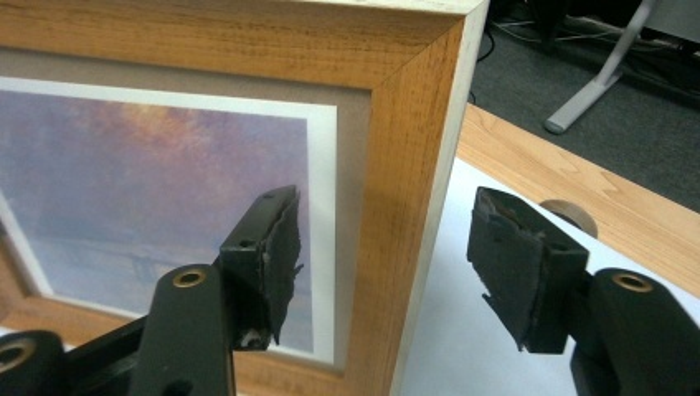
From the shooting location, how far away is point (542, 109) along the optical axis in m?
1.301

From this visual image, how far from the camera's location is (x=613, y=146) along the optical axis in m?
1.193

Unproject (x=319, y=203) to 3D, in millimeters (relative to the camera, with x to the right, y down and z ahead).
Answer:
(-9, 2, 109)

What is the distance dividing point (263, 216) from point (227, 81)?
5.4cm

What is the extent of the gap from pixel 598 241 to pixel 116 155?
0.303m

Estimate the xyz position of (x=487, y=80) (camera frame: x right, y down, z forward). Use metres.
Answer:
(0.549, -0.466, 1.417)

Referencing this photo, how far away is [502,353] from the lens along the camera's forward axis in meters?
0.213

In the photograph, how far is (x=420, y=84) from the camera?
0.257 ft

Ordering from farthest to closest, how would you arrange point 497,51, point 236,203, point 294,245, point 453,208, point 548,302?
1. point 497,51
2. point 453,208
3. point 236,203
4. point 294,245
5. point 548,302

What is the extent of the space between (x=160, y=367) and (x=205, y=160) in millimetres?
80

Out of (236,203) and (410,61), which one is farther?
(236,203)

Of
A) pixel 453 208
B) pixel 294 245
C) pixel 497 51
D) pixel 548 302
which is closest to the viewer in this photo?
pixel 548 302

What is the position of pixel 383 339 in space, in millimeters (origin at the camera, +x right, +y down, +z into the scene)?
(12, 49, 124)

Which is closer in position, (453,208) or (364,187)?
(364,187)

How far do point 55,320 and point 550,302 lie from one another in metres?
0.243

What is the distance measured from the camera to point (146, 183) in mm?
134

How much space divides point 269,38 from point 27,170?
12.4 cm

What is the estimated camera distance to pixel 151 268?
0.549ft

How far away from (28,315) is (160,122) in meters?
0.172

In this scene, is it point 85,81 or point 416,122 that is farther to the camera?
point 85,81

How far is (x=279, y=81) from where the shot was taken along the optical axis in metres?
0.108

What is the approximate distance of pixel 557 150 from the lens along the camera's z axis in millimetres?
347

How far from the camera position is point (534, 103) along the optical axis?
1.324m
